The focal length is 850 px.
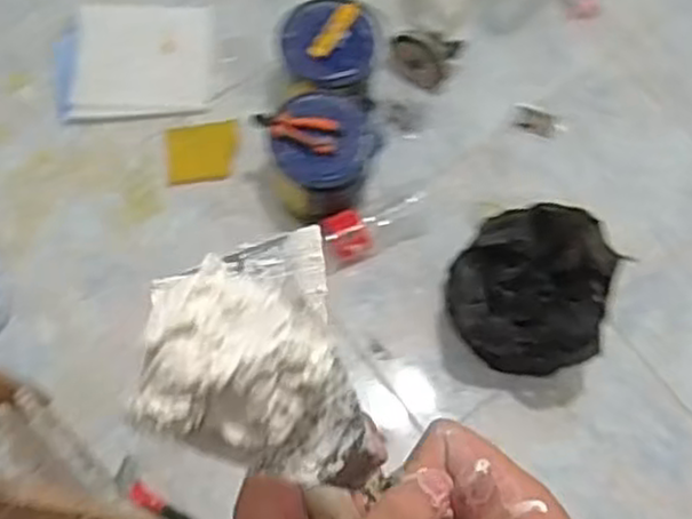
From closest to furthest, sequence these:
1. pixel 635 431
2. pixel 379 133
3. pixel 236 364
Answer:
pixel 236 364
pixel 635 431
pixel 379 133

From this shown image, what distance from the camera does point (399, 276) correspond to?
152.2 cm

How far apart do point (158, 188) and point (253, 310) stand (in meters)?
1.368

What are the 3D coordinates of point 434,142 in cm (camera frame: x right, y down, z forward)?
(17.2, -22.9, 166.0)

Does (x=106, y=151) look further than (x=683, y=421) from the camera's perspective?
Yes

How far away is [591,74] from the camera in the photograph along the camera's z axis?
1.722 m

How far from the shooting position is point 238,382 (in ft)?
0.929

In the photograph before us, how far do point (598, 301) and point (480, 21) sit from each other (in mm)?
695

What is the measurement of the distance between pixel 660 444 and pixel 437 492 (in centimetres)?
125.1

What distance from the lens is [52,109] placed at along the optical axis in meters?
1.654

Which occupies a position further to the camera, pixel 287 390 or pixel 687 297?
pixel 687 297

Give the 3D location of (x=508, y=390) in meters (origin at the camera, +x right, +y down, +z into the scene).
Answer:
(0.281, 0.227, 1.475)

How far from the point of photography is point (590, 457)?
145.3 centimetres

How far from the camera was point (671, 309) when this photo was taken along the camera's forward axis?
1513mm

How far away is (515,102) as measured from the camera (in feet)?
5.444

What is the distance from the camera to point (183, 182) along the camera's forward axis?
160.8 cm

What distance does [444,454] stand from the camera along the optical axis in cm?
36.0

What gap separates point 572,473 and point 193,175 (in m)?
0.870

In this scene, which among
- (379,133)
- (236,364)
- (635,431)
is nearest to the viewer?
(236,364)

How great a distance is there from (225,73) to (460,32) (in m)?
0.470

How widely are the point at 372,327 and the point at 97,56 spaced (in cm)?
75.7

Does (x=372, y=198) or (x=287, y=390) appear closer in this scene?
(x=287, y=390)

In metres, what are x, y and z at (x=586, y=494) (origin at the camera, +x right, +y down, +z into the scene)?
(0.410, 0.401, 1.452)
